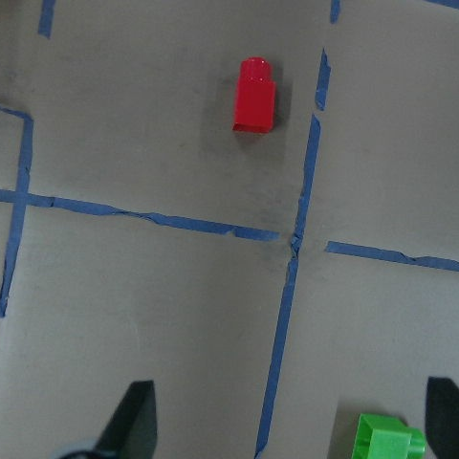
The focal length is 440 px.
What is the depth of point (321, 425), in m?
0.417
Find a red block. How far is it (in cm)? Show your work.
Pixel: (254, 105)
Opposite edges: (252, 131), (259, 57)
Span in pixels = √((259 − 252)² + (131 − 57)²) = 74 px
Physical span ≈ 6.0 cm
Depth = focal length × physical span / span in pixels = 440 × 6.0 / 74 = 35.7 cm
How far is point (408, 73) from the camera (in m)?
0.406
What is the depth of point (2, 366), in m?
0.379
